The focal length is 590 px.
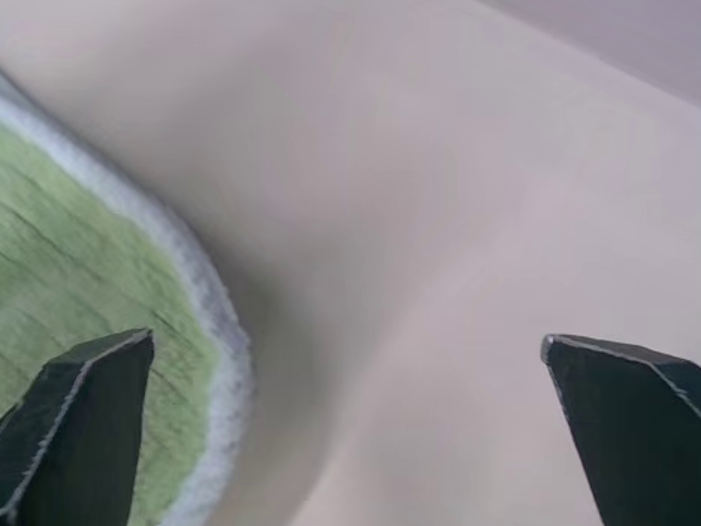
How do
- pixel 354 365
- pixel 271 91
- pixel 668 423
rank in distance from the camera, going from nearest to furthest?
pixel 668 423 < pixel 354 365 < pixel 271 91

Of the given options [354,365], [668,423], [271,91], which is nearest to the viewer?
[668,423]

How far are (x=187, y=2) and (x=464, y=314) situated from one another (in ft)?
0.54

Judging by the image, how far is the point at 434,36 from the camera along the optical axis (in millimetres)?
238

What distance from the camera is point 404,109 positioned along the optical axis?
0.723ft

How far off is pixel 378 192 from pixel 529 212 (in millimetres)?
51

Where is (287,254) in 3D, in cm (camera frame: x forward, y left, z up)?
(18.8, 2.0, 0.3)

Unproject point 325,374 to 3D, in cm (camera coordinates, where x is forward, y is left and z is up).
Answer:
(17.2, 0.7, -3.2)

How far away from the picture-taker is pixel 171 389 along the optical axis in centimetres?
16.2

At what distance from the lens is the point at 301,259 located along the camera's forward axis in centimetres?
18.8

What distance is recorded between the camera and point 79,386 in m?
0.07

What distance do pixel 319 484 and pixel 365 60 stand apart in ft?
0.51

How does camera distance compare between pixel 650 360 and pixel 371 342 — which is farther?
pixel 371 342

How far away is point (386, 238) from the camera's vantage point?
195mm

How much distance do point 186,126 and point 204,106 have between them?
0.035 ft

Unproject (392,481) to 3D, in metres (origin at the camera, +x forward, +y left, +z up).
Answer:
(0.159, -0.011, -0.059)

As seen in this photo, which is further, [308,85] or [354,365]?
[308,85]

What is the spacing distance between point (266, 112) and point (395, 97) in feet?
0.16

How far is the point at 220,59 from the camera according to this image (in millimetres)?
224

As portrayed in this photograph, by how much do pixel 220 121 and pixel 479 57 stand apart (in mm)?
103

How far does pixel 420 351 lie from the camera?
0.583ft

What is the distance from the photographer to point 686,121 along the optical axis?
229 millimetres

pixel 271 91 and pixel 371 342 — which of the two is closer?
pixel 371 342
